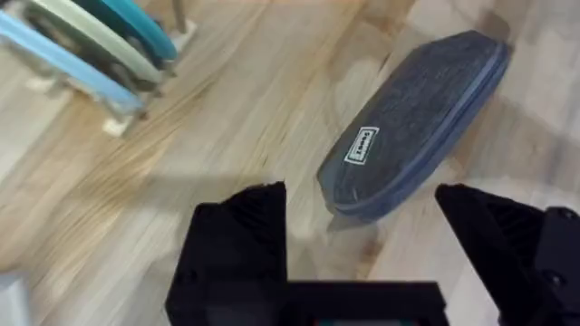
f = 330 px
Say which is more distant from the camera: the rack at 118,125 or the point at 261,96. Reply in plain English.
Between the point at 261,96 and the rack at 118,125, the one that lies farther from the camera is the point at 261,96.

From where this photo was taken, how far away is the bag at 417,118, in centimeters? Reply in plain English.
The camera is separated from the bag at 417,118 by 27.5 cm.

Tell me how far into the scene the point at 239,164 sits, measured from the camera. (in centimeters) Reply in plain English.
The camera is separated from the point at 239,164 by 31.1 cm.

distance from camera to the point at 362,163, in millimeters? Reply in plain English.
From the lens, the point at 362,163 is about 286 mm away.

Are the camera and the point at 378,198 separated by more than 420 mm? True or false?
False.

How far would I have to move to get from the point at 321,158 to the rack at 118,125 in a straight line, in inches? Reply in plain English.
The straight-line distance between the point at 321,158 and the rack at 118,125 is 7.3 in.

